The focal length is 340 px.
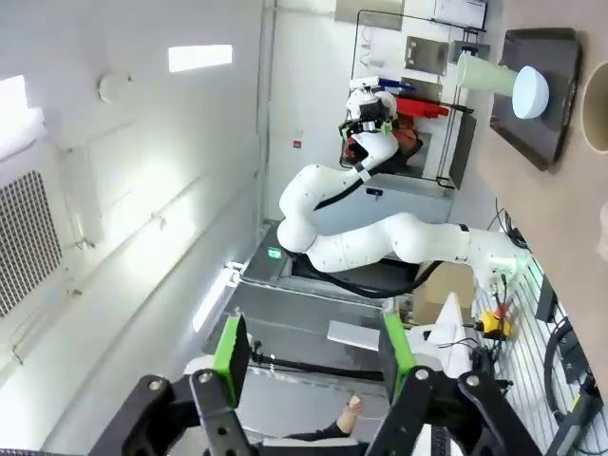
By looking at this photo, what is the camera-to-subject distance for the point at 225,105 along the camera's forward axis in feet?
10.160

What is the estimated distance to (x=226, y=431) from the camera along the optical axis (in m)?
0.083

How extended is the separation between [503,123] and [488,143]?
0.408 feet

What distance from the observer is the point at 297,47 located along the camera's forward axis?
12.472 ft

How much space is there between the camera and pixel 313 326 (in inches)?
153.61

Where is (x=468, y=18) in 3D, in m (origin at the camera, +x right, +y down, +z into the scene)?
(1.763, -2.383, 2.976)

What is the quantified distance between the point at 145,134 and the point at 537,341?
7.547 feet

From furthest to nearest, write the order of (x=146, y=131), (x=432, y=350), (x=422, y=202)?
1. (x=422, y=202)
2. (x=146, y=131)
3. (x=432, y=350)

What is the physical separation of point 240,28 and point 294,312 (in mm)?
3211

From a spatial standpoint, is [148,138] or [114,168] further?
[148,138]

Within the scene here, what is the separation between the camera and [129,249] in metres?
2.038

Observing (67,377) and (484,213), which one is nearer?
(67,377)

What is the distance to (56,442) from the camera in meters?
1.344

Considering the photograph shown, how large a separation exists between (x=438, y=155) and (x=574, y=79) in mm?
3994

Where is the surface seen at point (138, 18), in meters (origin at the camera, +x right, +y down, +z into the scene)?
(-1.045, -1.330, 1.638)

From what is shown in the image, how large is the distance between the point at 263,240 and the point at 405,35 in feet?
10.870

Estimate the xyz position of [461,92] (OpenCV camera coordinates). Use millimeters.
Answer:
(1843, -1722, 3642)

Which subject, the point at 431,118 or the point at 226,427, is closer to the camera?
the point at 226,427

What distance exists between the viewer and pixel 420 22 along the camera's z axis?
10.889 feet

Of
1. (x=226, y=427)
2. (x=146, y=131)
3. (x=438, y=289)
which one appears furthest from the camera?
(x=438, y=289)

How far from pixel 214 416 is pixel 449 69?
432.7cm

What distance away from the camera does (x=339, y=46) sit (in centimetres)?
368.9

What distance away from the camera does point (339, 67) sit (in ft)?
12.530
